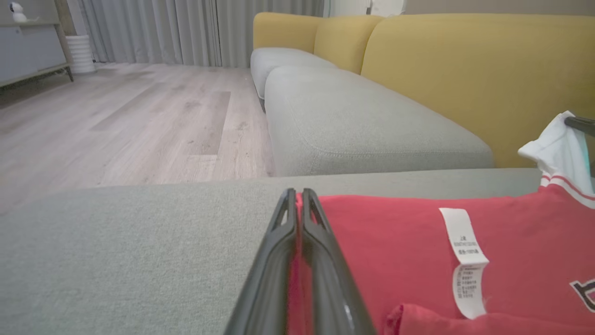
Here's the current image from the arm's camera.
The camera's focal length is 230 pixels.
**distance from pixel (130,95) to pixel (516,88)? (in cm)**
230.6 cm.

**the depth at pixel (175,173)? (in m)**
0.958 m.

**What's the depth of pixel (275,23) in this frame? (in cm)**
227.5 cm.

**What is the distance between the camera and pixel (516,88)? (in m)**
0.596 m.

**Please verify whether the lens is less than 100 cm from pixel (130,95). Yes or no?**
No.

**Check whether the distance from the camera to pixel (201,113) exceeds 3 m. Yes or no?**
No.

